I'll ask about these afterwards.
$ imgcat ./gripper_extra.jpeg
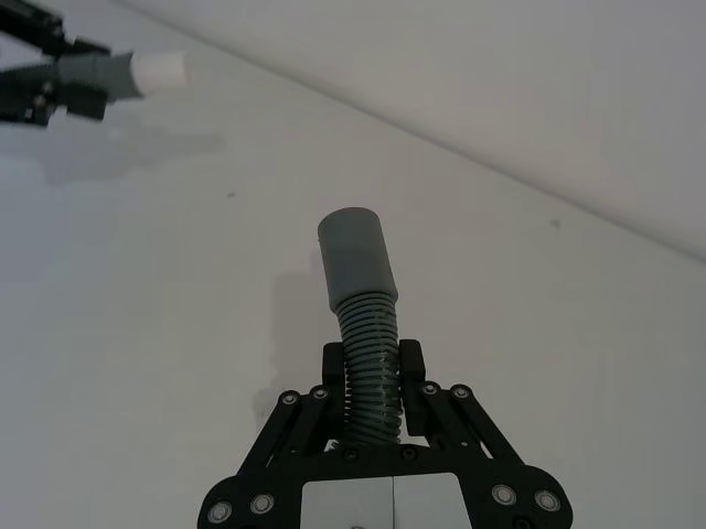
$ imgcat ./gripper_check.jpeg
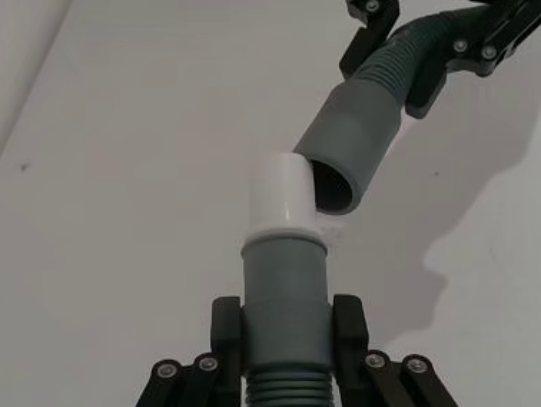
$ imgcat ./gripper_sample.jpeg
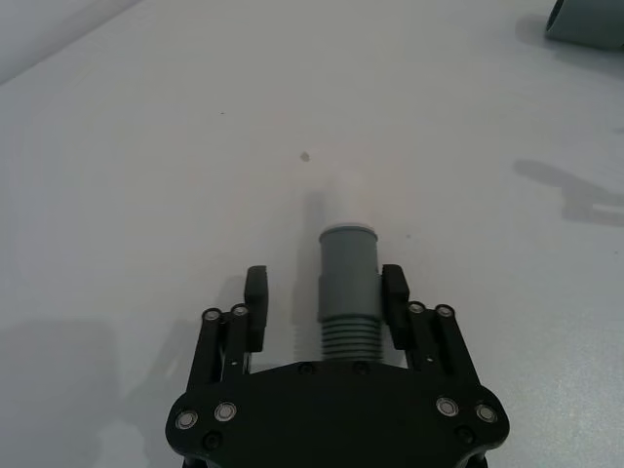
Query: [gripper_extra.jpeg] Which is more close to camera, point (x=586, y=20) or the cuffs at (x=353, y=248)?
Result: the cuffs at (x=353, y=248)
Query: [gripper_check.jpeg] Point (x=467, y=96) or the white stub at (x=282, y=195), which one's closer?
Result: the white stub at (x=282, y=195)
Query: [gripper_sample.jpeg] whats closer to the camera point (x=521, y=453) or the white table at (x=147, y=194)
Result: point (x=521, y=453)
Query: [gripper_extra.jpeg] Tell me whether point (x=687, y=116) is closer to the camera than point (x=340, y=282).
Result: no
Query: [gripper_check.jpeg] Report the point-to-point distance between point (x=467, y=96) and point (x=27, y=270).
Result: 34.1 cm
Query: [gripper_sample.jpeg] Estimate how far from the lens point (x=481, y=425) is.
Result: 9.5 cm
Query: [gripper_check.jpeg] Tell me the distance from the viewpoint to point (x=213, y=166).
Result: 43.6 cm
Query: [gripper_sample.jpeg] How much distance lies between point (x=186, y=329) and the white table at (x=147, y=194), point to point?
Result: 7.2 cm
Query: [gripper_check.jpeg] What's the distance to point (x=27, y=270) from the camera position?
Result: 40.5 cm
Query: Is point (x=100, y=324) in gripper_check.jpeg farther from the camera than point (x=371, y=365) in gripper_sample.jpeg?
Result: yes
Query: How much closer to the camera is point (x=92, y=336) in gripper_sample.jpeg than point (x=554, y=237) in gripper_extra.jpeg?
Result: 17.8 cm
